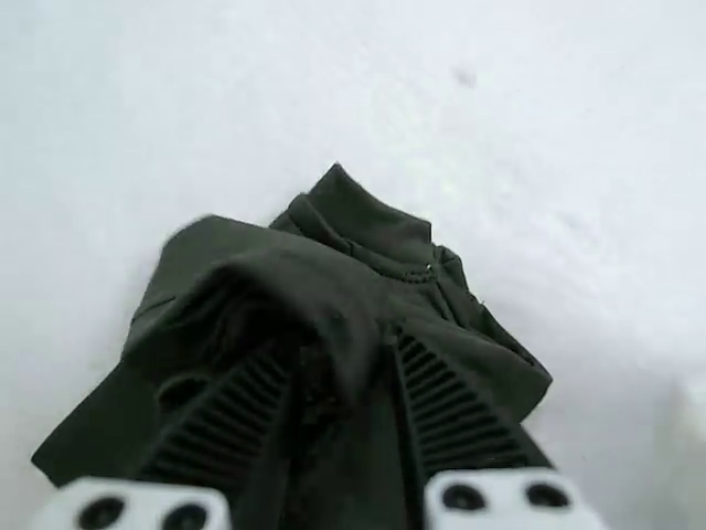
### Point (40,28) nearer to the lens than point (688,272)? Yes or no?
No

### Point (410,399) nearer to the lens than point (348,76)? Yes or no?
Yes

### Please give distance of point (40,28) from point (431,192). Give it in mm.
~202 mm

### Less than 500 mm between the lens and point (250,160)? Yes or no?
Yes

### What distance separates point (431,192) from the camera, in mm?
~214 mm

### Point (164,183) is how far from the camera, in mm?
~221 mm

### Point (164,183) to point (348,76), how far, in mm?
~95 mm

